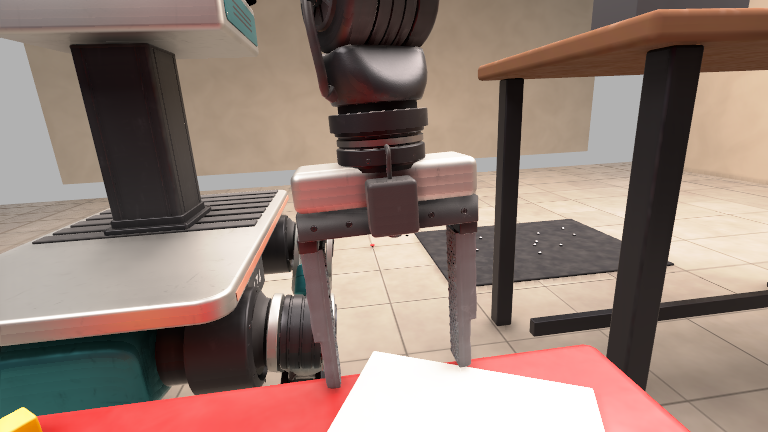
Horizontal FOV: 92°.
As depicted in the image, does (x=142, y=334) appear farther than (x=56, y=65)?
No

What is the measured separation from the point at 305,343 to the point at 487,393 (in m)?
0.228

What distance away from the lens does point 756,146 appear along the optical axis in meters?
2.914

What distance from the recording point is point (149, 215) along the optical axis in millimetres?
570

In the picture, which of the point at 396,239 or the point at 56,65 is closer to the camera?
the point at 396,239

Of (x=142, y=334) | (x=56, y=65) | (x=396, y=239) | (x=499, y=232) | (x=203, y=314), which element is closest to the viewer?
(x=203, y=314)

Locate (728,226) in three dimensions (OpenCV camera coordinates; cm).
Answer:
(183.1, 5.6, 199.1)

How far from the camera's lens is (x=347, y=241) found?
6.672 ft

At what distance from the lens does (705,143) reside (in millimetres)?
3311

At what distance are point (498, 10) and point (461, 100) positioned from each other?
3.768 feet

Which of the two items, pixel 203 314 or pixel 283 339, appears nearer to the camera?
pixel 203 314

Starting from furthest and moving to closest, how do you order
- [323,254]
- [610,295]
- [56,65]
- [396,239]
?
1. [56,65]
2. [396,239]
3. [610,295]
4. [323,254]

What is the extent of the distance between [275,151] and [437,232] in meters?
3.257

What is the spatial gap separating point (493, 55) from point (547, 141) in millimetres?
1395

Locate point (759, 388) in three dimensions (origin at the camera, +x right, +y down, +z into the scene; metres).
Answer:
(0.889, 0.408, 0.886)

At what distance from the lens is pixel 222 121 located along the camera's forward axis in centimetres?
454.7

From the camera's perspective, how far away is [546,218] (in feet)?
7.470

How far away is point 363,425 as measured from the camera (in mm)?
262

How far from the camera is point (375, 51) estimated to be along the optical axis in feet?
0.768

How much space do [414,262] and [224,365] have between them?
1.340 meters

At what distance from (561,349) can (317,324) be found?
0.730 feet

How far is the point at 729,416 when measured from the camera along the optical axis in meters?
0.813

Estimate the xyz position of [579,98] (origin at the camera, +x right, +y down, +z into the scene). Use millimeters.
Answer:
(2655, -1596, 5086)
